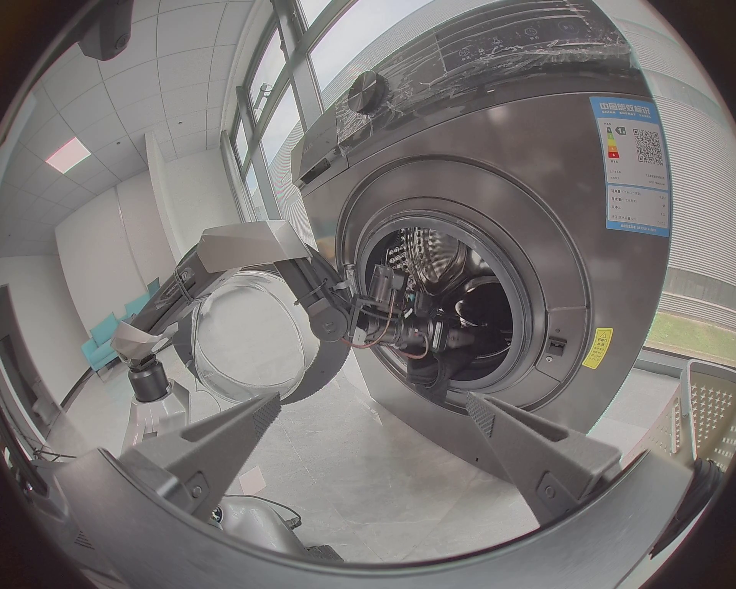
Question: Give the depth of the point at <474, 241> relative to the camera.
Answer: That's 20.5 centimeters.

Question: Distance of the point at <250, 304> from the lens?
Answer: Maybe 37.9 centimeters.

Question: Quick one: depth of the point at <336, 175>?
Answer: Its depth is about 31.5 centimeters.

